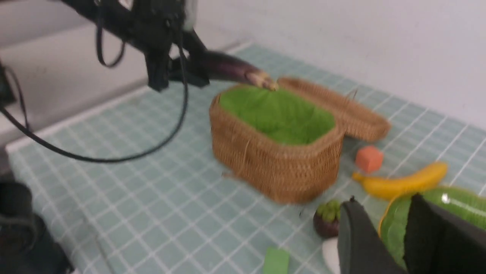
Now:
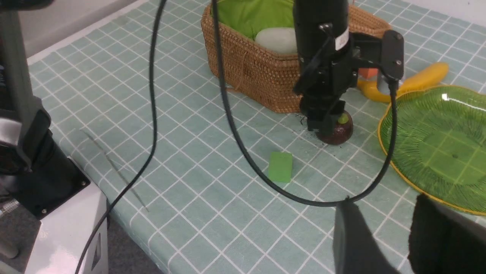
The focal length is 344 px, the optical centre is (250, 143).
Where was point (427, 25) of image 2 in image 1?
[426, 122]
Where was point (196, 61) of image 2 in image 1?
[200, 144]
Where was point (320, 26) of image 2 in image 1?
moved
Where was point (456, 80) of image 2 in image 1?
[456, 180]
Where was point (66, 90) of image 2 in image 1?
[68, 166]
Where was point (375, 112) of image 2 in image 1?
[375, 209]
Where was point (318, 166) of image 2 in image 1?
[316, 266]
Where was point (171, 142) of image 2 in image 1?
[164, 229]
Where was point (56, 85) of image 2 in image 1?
[59, 161]
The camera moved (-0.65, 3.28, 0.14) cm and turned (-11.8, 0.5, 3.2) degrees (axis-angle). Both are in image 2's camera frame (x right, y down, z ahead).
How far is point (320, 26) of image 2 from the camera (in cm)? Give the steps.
In image 1: it moved, so can't triangulate
Depth ≈ 34.5 cm
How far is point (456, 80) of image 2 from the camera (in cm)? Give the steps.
In image 1: (456, 180)
Lens distortion: small
With the camera's turn undone = (456, 180) rotated by (11.8, -0.5, -3.2) degrees = (452, 97)
Shift in y = 97 - 80 = 17 px
Pixels from centre = 97 - 143 = -46 px
Depth = (focal length * move down - pixels from centre * move ahead) / shift = (344 * 3.28 - (-46) * 0.14) / 17 = (1128.32 - (-6.44)) / 17 = 1134.76 / 17 = 66.8 cm
